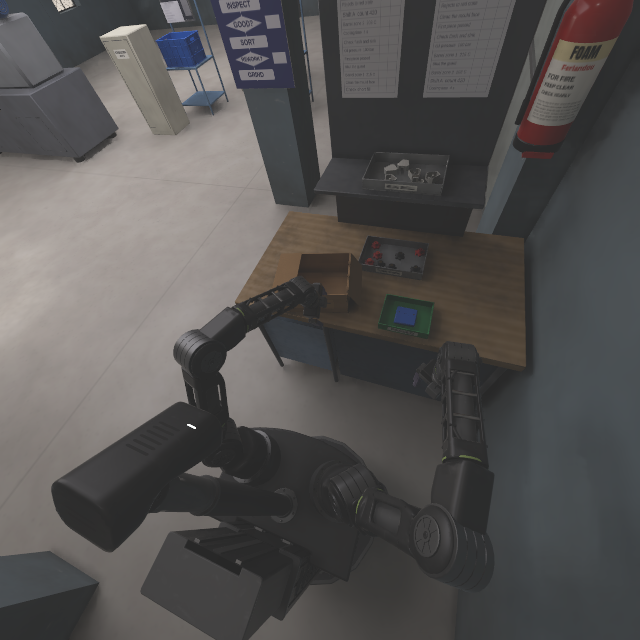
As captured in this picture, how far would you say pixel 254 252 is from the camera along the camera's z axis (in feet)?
9.020

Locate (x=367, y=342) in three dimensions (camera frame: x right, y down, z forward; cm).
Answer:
(22.7, 10.8, 140.6)

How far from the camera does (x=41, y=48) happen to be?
11.993 feet

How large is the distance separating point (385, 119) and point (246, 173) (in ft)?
9.316

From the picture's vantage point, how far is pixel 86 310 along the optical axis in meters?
2.607

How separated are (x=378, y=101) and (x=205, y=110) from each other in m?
4.976

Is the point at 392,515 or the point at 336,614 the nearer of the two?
the point at 392,515

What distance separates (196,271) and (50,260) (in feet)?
5.706

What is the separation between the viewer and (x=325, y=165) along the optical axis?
3.424 m

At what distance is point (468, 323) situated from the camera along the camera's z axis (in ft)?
3.906

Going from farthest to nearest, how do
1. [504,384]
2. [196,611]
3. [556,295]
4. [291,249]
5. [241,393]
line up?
[241,393] > [291,249] > [504,384] > [556,295] > [196,611]

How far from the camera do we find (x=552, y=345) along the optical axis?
0.978 meters

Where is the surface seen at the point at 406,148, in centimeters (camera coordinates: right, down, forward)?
(35.5, -70.4, 120.5)

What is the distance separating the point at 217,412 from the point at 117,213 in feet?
12.161

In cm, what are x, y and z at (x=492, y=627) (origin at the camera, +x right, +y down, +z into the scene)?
(56.3, 100.3, 95.8)

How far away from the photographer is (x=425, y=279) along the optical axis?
1341mm

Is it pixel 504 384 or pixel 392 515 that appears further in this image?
pixel 504 384

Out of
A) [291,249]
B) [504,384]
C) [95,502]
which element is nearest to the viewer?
[95,502]

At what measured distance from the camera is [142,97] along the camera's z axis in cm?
407.0

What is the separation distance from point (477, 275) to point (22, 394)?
3.161m

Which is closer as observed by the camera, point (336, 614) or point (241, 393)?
point (336, 614)

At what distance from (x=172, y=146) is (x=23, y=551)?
459.7cm

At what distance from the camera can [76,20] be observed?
7301 mm
